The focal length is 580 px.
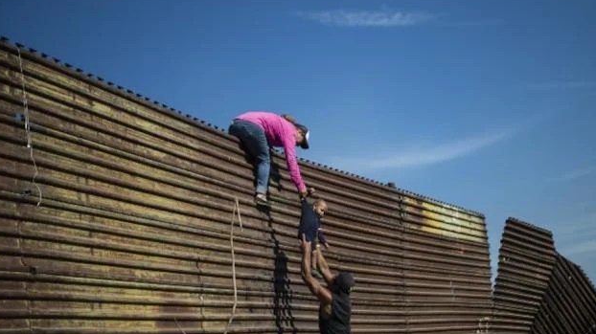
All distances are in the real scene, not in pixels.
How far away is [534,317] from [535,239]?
1612 mm

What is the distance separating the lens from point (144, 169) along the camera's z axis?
5.07 meters

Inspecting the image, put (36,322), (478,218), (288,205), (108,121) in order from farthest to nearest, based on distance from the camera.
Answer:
(478,218) → (288,205) → (108,121) → (36,322)

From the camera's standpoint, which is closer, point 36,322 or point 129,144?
point 36,322

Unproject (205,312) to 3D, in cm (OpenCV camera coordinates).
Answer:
(-82, 130, 522)

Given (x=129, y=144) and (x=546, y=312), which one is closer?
(x=129, y=144)

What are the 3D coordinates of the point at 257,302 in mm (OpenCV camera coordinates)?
(-402, 1365, 5835)

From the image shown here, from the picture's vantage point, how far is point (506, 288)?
10.8 metres

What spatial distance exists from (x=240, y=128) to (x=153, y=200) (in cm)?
151

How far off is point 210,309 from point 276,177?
1.86 m

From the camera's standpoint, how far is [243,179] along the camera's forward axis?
6152 mm

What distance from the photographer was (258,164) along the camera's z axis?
6.31 metres

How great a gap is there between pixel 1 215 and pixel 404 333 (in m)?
5.83

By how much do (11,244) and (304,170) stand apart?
365 cm

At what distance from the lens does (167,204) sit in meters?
5.18

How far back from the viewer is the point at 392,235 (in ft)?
27.6

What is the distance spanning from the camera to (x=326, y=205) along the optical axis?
6864 mm

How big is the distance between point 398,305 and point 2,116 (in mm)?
5779

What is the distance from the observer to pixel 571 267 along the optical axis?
39.5 feet

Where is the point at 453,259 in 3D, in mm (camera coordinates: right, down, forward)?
(2671, 1594, 9735)

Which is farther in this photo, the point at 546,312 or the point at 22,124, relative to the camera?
the point at 546,312

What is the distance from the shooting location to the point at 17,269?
3.93m

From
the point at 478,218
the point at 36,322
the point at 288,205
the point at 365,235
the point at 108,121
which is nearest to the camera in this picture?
the point at 36,322
